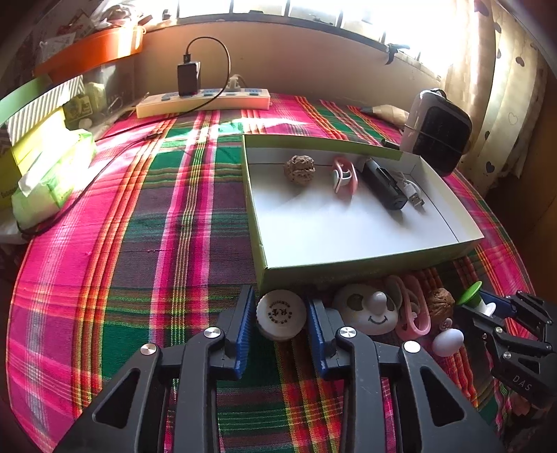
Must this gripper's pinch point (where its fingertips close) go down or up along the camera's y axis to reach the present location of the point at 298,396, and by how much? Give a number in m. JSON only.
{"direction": "down", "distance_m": 0.054}

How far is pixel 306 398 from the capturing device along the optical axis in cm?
9.4

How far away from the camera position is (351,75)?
0.444 meters

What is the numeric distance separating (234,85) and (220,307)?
1.274ft

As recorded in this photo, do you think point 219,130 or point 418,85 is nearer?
point 219,130

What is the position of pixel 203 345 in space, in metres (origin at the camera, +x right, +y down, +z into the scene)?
(-0.028, 0.041, 0.070)

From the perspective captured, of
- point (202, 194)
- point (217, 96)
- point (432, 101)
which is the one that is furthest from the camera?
point (217, 96)

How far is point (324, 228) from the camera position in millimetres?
171

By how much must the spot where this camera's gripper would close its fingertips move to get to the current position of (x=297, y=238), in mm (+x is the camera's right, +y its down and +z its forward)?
(15, -33, 31)

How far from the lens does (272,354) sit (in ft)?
0.358

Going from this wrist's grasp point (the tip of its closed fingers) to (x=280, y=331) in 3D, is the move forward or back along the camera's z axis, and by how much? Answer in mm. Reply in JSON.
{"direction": "back", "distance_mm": 28}

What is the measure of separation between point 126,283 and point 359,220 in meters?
0.195

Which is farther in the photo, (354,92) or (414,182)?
(354,92)

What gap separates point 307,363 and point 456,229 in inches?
9.16

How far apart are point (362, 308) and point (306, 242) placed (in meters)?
0.066

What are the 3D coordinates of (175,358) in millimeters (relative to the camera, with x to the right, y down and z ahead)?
(-39, 46, 65)

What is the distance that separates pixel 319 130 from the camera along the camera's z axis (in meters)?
0.309

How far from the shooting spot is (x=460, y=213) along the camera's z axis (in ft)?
0.610

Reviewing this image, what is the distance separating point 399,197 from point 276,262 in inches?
5.53

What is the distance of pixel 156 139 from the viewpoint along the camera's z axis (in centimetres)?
23.9

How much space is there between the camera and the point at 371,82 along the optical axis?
1.497 ft

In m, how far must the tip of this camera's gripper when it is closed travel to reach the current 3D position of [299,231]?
0.055

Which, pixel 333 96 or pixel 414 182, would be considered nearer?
pixel 414 182

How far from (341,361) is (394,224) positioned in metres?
0.163

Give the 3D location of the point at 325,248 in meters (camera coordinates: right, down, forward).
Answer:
(0.035, 0.009, 0.159)

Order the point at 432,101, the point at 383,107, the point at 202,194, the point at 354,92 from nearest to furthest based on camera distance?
the point at 202,194
the point at 432,101
the point at 383,107
the point at 354,92

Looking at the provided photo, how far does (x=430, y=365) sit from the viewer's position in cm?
5.1
